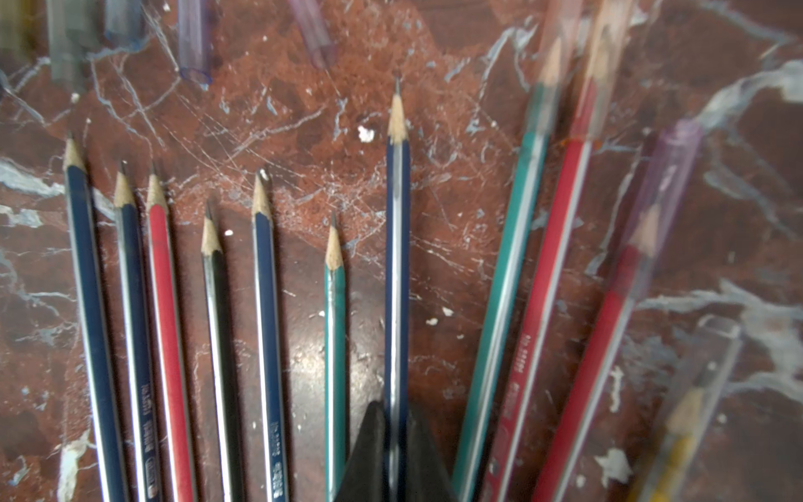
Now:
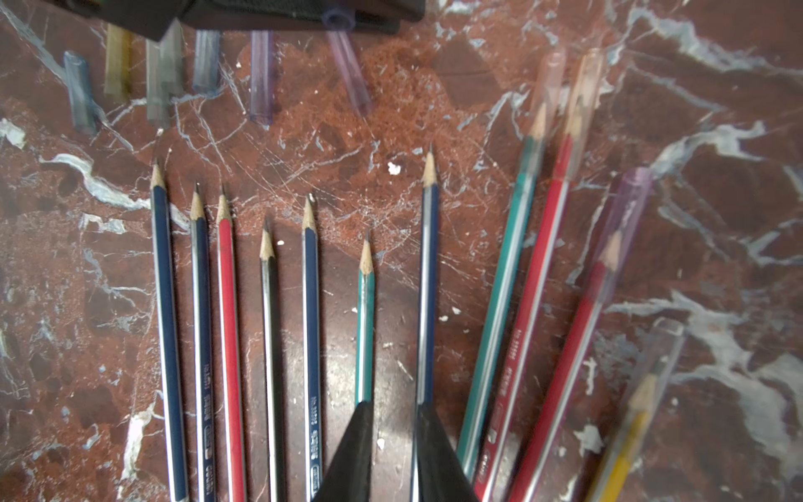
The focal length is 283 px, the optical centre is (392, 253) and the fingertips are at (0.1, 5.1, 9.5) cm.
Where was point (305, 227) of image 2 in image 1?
[255, 212]
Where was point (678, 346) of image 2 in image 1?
[734, 351]
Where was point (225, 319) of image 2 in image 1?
[163, 329]
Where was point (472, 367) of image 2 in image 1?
[469, 380]
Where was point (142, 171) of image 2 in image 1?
[56, 148]
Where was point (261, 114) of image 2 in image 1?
[193, 68]
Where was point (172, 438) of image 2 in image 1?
[108, 472]
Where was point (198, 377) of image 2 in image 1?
[134, 399]
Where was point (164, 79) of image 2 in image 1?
[69, 27]
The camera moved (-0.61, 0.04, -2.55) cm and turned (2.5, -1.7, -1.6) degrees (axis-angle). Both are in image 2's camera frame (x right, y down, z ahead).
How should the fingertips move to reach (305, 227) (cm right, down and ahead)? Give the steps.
Same point in image 1: (255, 212)
Lens distortion: small
Without the rotation = (255, 212) rotated by (-2.5, 1.7, 1.6) degrees = (267, 221)
Parallax in x = 267 - 305 = -38 px
Pixels from centre = 267 - 392 = -125 px
Depth = (focal length * move right - pixels from centre * move ahead) / parallax = (283 * (-0.61) - (-125) * (-2.55)) / (-38) = (-172.63 - 318.75) / (-38) = -491.38 / (-38) = 12.9 cm
Right of the camera = (x - centre x) * depth / focal length = (305 - 392) * 12.9 / 283 = -4.0 cm
Down from the camera = (y - centre y) * depth / focal length = (227 - 253) * 12.9 / 283 = -1.2 cm
Offset = (right, down, depth) - fingertips = (-4.0, -1.2, 12.9) - (0.1, 5.1, 9.5) = (-4.1, -6.3, 3.4) cm
Between the fingers? no
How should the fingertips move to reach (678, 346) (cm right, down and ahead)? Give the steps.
Same point in image 1: (734, 351)
Lens distortion: small
Without the rotation = (734, 351) rotated by (-2.5, 1.7, 1.6) degrees = (759, 379)
Parallax in x = 759 - 678 = 81 px
Pixels from centre = 759 - 392 = 367 px
Depth = (focal length * move right - pixels from centre * move ahead) / parallax = (283 * (-0.61) - 367 * (-2.55)) / 81 = (-172.63 - (-935.85)) / 81 = 763.22 / 81 = 9.4 cm
Right of the camera ≈ 9.6 cm
Down from the camera ≈ 2.9 cm
Offset = (right, down, depth) - fingertips = (9.6, 2.9, 9.4) - (0.1, 5.1, 9.5) = (9.5, -2.2, -0.1) cm
Between the fingers? no
